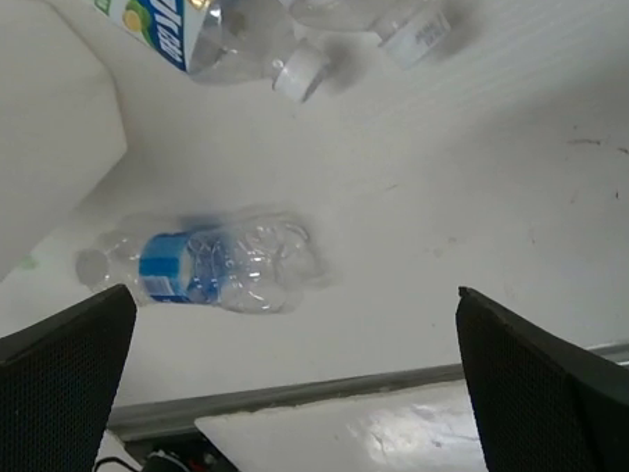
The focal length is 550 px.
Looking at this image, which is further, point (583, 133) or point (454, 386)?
point (454, 386)

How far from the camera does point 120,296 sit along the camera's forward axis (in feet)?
0.46

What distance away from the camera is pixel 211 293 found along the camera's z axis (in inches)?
16.73

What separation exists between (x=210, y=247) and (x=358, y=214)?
0.13 meters

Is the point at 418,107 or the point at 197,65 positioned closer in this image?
the point at 197,65

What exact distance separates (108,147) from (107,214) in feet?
0.34

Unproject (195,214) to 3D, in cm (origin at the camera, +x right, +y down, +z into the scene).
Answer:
(-9.7, -1.7, 44.1)

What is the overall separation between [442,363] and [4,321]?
58.7 centimetres

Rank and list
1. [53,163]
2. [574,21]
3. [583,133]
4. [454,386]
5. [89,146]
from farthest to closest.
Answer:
1. [454,386]
2. [89,146]
3. [53,163]
4. [583,133]
5. [574,21]

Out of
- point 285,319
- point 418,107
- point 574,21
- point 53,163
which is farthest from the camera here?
point 285,319

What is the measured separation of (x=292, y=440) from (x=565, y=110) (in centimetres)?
44.0

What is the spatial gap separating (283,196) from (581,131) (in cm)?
19.7

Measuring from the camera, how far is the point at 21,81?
329mm

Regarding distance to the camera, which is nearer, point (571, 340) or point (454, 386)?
point (571, 340)

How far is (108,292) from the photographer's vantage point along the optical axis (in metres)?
0.14

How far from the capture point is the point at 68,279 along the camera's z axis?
58.6 cm

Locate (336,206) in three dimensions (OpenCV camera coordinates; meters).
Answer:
(0.015, -0.021, 0.377)

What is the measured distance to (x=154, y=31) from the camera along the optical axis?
27.7 cm

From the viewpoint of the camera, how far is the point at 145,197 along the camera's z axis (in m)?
0.46

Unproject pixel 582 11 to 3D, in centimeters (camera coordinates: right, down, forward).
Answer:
(12.5, -10.5, 25.1)

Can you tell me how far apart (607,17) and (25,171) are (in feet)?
1.07

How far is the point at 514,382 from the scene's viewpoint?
0.344ft

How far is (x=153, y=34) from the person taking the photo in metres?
0.28
